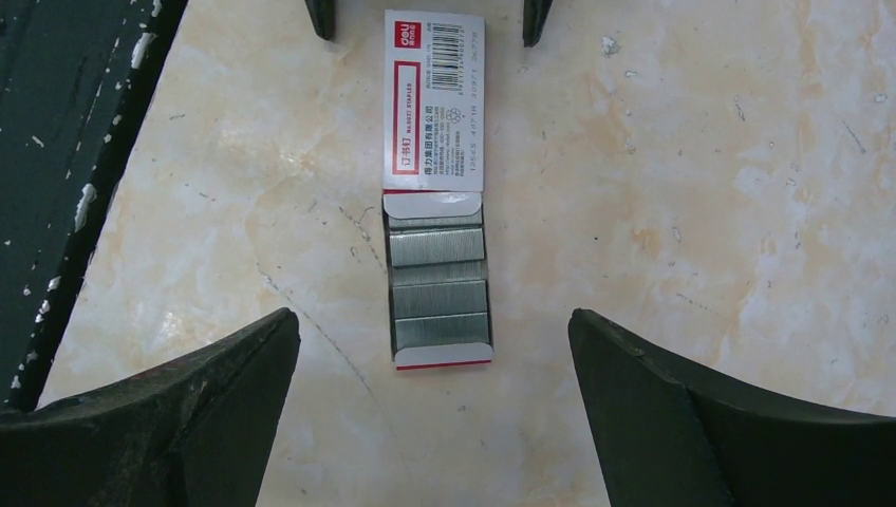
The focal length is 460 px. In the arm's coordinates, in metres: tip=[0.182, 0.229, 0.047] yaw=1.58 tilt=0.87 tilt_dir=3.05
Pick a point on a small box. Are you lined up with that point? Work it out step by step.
Small box: at (440, 314)
Spot straight below the gripper: (428, 309)
Offset right in the picture ≈ 0.004 m
Offset up in the picture ≈ -0.002 m
Picture right, in the arm's axes = (cos(yaw), sin(yaw)) = (cos(1.58), sin(1.58)) = (-0.009, 1.000)
Picture up, in the arm's axes = (-sin(yaw), cos(yaw)) = (-1.000, -0.009)
Move = offset right * picture right + offset up * picture up = 0.004 * (-0.009, 1.000) + (-0.002) * (-1.000, -0.009) = (0.002, 0.004) m
Target = tip + move = (0.182, 0.229) + (0.002, 0.004) = (0.184, 0.233) m
Distance to move = sqrt(0.002^2 + 0.004^2) = 0.004 m
Lined up (within 0.02 m)? 0.004 < 0.02, so yes
